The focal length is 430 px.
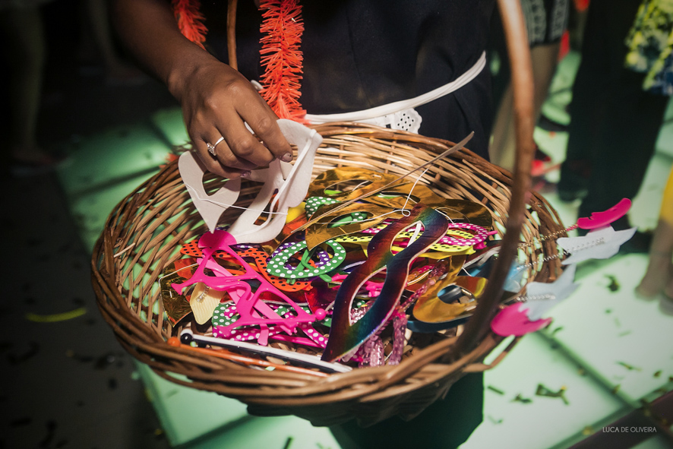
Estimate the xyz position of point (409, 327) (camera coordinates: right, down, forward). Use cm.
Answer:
(8, 11, 46)

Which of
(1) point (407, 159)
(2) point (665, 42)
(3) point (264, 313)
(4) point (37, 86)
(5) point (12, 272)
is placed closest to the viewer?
(3) point (264, 313)

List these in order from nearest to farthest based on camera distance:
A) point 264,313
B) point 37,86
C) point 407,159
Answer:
point 264,313, point 407,159, point 37,86

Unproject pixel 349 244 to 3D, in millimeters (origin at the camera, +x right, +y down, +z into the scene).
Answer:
(19, 28, 599)

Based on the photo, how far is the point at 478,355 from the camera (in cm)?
37

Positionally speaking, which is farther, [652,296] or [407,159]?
[652,296]

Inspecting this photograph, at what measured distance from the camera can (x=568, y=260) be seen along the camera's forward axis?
16.3 inches

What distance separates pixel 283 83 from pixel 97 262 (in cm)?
36

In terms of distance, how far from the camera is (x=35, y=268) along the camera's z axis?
4.57 ft

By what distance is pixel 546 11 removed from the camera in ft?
3.66

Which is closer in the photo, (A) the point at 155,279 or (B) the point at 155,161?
(A) the point at 155,279

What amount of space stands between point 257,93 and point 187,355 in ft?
0.99

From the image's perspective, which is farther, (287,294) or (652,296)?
(652,296)

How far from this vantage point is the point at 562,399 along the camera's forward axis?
85cm

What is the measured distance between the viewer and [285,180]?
0.59 meters

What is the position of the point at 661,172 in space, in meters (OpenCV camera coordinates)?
(1.14, -0.18, 1.51)

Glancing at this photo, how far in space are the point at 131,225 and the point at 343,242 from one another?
11.6 inches

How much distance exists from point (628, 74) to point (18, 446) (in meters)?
1.76

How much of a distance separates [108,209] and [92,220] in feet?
0.23

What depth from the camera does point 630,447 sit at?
717 millimetres

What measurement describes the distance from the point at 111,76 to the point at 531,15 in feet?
7.51

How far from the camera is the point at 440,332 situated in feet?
1.69

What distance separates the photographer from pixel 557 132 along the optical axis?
182cm
